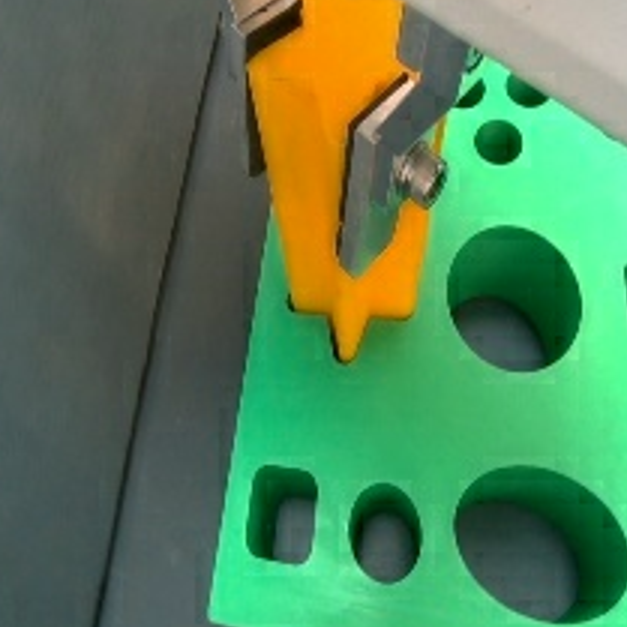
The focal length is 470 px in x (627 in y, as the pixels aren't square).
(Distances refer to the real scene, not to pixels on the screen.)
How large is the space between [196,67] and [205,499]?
0.231 meters

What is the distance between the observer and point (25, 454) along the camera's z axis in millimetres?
216

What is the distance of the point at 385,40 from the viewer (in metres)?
0.135

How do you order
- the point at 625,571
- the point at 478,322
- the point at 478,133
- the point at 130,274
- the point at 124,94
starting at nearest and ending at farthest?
the point at 625,571
the point at 478,133
the point at 478,322
the point at 130,274
the point at 124,94

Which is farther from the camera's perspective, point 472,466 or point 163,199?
point 163,199

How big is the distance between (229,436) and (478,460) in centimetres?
13.1

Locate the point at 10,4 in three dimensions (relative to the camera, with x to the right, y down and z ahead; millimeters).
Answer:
(-175, -134, 253)

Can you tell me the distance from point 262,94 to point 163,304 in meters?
0.181

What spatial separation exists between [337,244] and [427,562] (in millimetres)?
86

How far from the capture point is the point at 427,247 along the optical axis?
20.3 centimetres

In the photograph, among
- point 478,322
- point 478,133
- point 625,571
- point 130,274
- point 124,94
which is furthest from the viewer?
point 124,94

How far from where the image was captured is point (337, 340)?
18.7 centimetres

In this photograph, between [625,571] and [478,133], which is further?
[478,133]

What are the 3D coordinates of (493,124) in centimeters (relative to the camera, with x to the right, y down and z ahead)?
(8.4, -6.7, 22.3)

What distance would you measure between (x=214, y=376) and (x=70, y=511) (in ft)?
0.289

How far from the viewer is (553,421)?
17.4cm

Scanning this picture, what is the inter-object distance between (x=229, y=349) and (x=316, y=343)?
0.092 meters

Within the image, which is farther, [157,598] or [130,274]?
[130,274]

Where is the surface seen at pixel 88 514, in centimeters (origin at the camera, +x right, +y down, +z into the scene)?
(-11.3, 7.6, 23.1)

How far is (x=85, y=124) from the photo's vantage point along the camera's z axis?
270 millimetres

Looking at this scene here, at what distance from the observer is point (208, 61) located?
0.345m

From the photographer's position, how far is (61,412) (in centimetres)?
23.1

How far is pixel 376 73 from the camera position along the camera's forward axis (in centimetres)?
13.0
